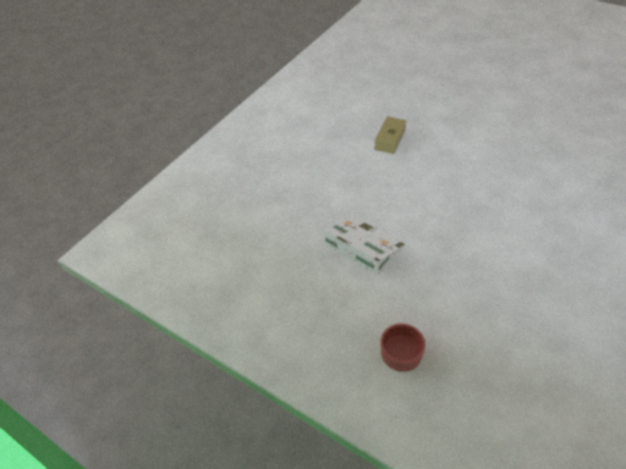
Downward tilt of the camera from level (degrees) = 49
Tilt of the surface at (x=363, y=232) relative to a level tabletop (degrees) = 24
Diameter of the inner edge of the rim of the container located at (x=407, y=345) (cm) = 5.6
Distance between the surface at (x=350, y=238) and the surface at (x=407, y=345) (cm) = 19.9
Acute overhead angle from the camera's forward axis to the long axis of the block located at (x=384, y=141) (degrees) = 27
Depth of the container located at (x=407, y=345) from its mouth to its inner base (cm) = 2.6
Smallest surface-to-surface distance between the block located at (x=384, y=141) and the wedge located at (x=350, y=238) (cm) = 18.0
